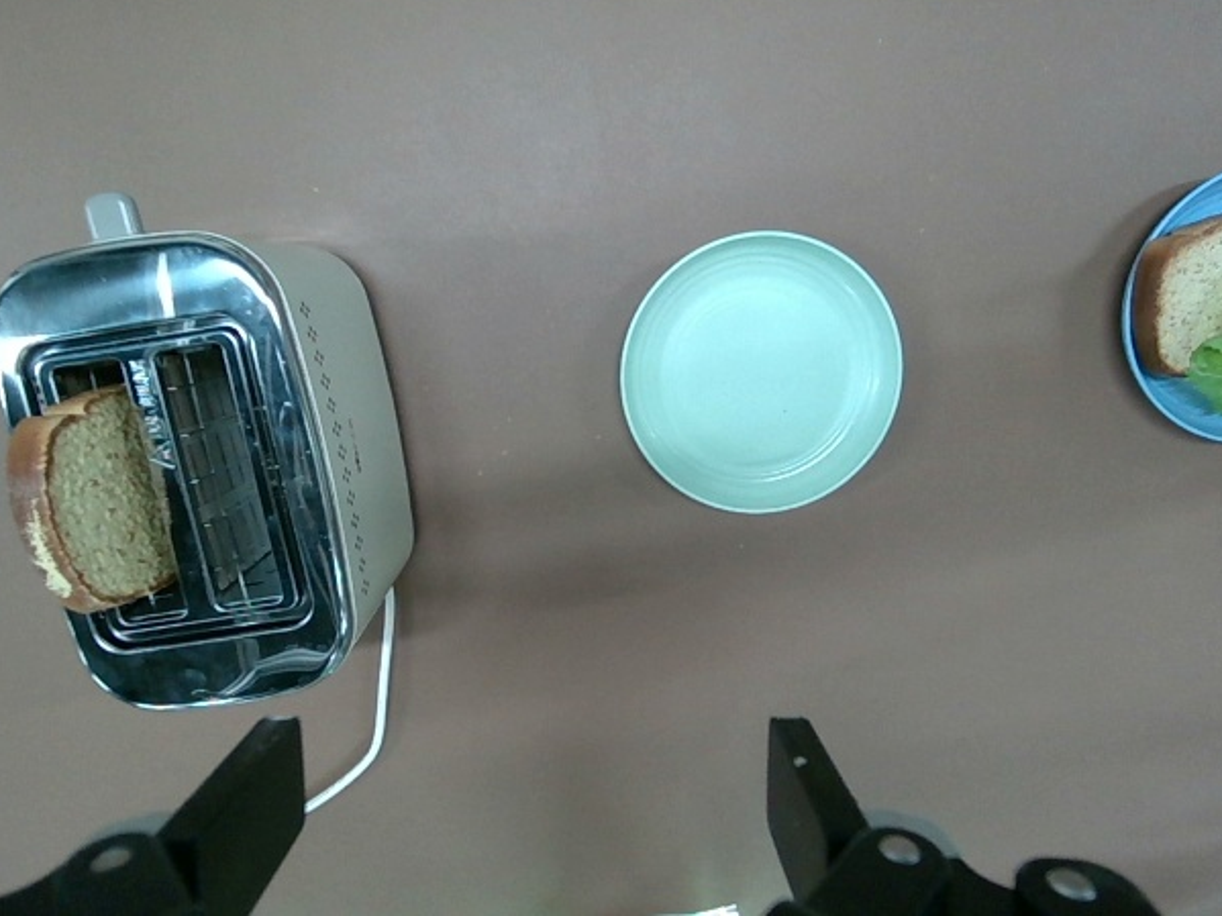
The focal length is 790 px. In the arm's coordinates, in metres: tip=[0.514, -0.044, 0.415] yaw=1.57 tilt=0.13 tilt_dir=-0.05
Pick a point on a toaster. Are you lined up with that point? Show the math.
Toaster: at (349, 449)
Spot straight below the gripper: (577, 396)
Offset right in the image ≈ -0.128 m
Offset up in the image ≈ -0.006 m
Image right, in the arm's axes = (cos(yaw), sin(yaw)) = (cos(1.57), sin(1.57)) = (0.001, 1.000)
Image up, in the arm's axes = (-sin(yaw), cos(yaw)) = (-1.000, 0.001)
Move = offset right * image right + offset up * image up = -0.128 * (0.001, 1.000) + (-0.006) * (-1.000, 0.001) = (0.006, -0.128) m
Goal = tip + move = (0.514, -0.044) + (0.006, -0.128) = (0.520, -0.172) m
Distance to move = sqrt(0.006^2 + (-0.128)^2) = 0.128 m
Lined up (within 0.02 m)? 0.128 >= 0.02, so no
